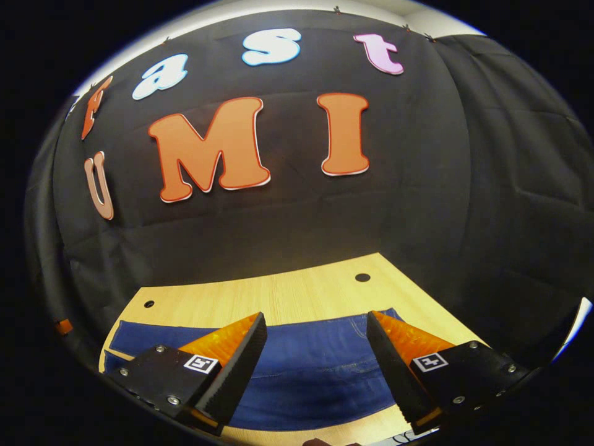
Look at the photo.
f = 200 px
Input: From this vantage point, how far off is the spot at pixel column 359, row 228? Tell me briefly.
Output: The estimated depth of the spot at pixel column 359, row 228 from the camera is 0.698m.
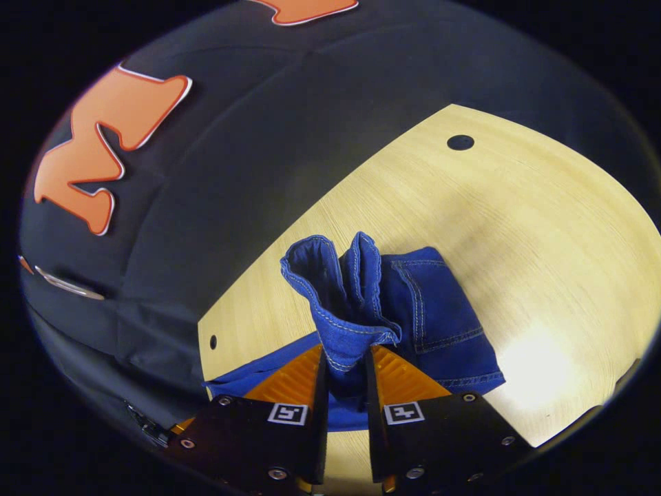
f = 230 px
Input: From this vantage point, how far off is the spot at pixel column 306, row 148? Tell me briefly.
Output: The estimated depth of the spot at pixel column 306, row 148 from the camera is 0.373m.
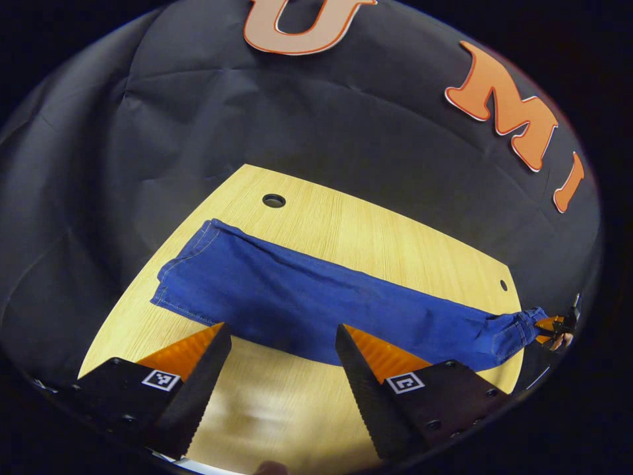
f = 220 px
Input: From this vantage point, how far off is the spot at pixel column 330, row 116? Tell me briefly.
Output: The estimated depth of the spot at pixel column 330, row 116 from the camera is 0.356m.
